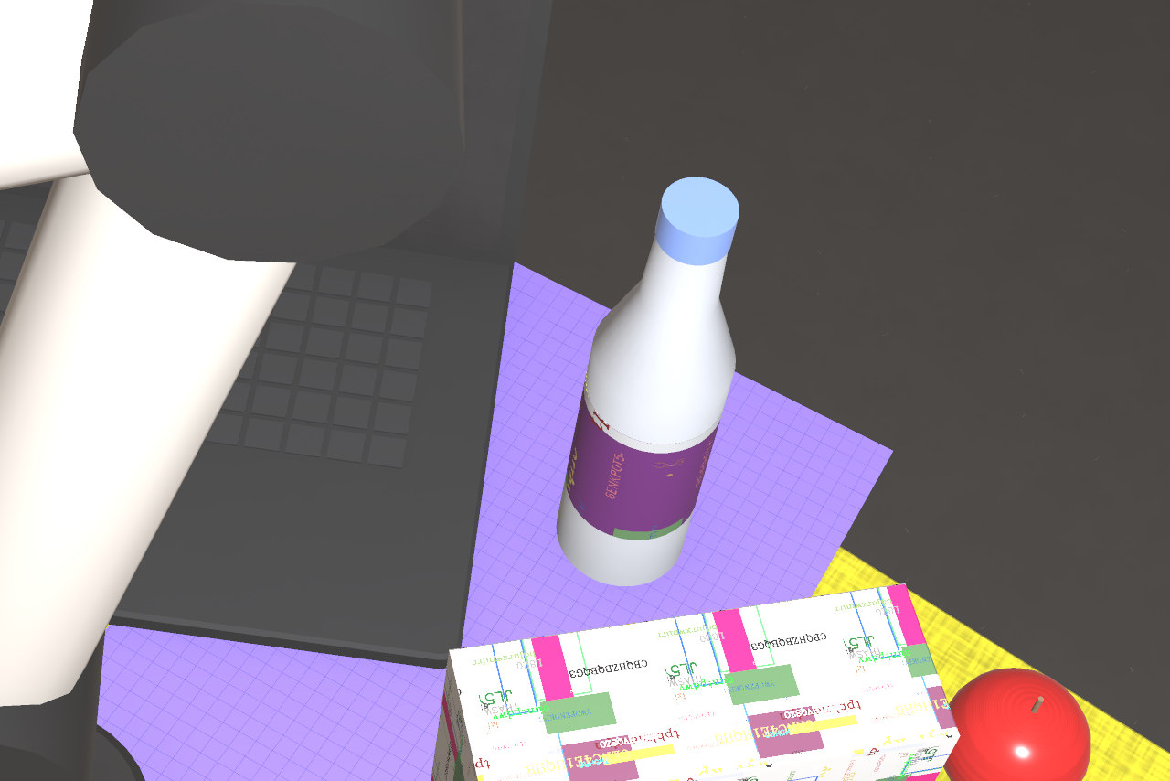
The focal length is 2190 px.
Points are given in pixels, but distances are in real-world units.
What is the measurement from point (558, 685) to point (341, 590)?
259 millimetres

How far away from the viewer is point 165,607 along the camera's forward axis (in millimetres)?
951

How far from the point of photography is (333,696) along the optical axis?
949mm

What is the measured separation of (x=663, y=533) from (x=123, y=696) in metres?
0.244

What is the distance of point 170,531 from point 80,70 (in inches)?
20.23

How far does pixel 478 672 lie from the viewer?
0.727 metres

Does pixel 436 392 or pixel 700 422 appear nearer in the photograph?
pixel 700 422

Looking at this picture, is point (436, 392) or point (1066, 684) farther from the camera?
point (1066, 684)

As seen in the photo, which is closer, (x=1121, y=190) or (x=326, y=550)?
(x=326, y=550)

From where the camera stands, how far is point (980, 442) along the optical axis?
1.873 metres

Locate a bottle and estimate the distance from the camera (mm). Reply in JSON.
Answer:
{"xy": [653, 398], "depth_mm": 885}

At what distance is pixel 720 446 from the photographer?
1.051 metres

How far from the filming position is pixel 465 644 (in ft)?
3.188

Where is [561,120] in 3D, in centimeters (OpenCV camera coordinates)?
(-2.2, -25.1, 203.4)

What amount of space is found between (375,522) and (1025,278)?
44.35 inches

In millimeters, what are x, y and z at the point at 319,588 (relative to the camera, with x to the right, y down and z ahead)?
(-117, 87, 966)

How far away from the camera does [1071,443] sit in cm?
188.3

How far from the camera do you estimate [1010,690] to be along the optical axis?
92.5 cm
